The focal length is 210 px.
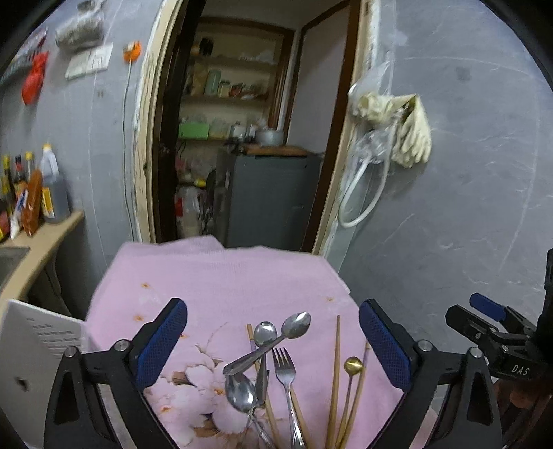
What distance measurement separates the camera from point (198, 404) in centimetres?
18.3

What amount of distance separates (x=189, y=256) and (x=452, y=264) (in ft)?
2.262

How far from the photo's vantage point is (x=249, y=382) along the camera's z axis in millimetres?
214

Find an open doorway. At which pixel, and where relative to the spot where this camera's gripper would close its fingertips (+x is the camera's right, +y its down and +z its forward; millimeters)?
[249, 138], offset (-152, -687, 1111)

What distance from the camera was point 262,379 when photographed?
0.748 ft

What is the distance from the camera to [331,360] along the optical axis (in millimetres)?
269

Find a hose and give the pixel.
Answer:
(385, 171)

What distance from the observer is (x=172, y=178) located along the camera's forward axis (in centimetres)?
129.4

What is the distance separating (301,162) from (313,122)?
38.7 cm

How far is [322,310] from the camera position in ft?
1.185

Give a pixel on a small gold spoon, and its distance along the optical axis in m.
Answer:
(353, 365), 0.258 m

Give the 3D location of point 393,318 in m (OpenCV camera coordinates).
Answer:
(0.448, 0.288, 0.661)

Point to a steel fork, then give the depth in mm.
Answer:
[284, 368], 243 mm

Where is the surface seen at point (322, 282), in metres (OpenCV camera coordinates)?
(0.104, 0.086, 0.433)

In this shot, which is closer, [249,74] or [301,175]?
[301,175]

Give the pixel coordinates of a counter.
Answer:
(45, 235)

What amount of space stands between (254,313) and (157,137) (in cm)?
65.2

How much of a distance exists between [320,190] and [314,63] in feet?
3.521

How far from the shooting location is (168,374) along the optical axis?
206 millimetres

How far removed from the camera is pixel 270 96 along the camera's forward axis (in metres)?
1.607

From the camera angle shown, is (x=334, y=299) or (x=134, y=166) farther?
(x=134, y=166)

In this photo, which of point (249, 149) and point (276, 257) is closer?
point (276, 257)

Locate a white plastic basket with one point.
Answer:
(38,338)
